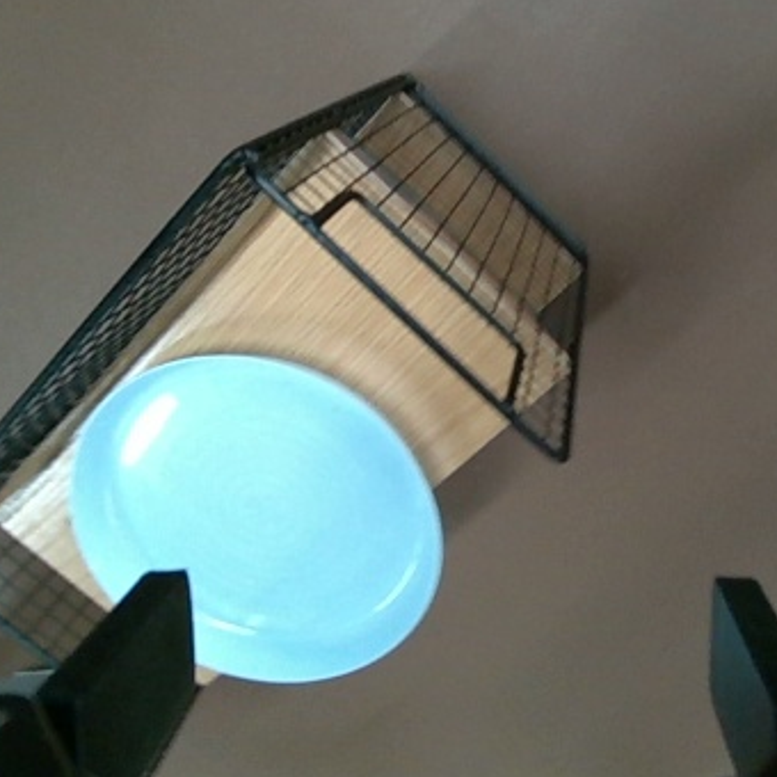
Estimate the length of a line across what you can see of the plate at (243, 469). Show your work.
Physical size ≈ 18.6 cm
Edges: (105, 398), (412, 630)
Size in pixels = √((412 - 105)² + (630 - 398)²) = 385 px
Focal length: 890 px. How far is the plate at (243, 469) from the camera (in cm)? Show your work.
Distance from the camera = focal length × physical size / size in pixels = 890 × 18.6 / 385 = 43.0 cm
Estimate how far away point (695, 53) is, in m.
0.504
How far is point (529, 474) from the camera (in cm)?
60.5
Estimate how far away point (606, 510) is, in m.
0.608
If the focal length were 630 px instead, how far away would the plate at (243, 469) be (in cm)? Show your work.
Distance from the camera = focal length × physical size / size in pixels = 630 × 18.6 / 385 = 30.4 cm
